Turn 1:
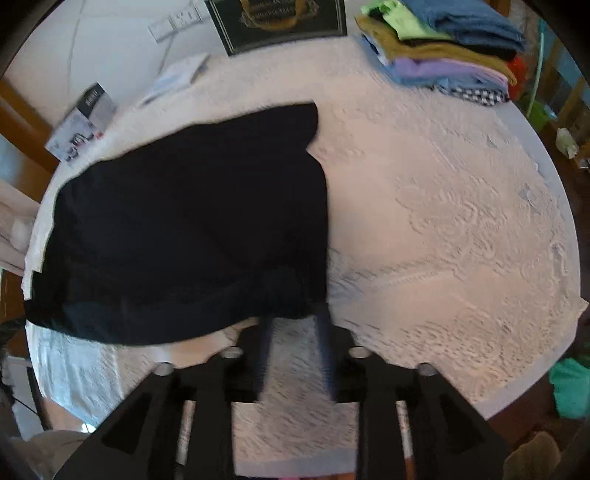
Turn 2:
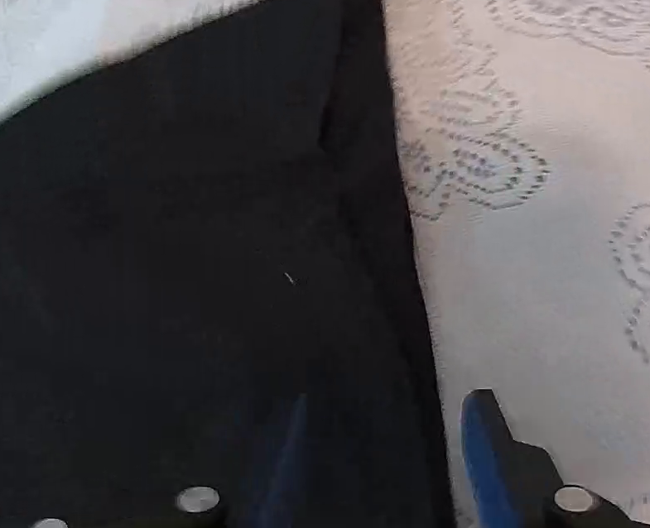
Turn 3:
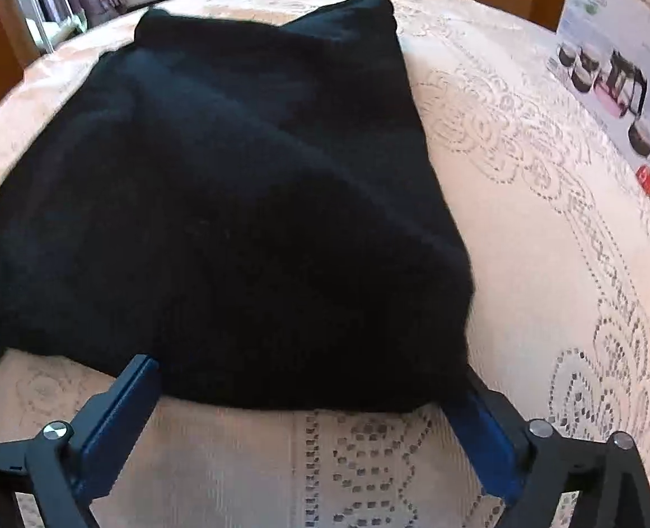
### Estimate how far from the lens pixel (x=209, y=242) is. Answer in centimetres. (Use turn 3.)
12.0 centimeters

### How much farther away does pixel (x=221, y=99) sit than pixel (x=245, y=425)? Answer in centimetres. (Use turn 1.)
14.4 centimeters

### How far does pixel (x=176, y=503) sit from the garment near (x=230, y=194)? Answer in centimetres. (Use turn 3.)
10.9 centimeters

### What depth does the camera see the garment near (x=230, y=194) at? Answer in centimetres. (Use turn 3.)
11.6 centimeters

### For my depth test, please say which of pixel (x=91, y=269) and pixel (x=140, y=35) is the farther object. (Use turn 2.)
pixel (x=140, y=35)

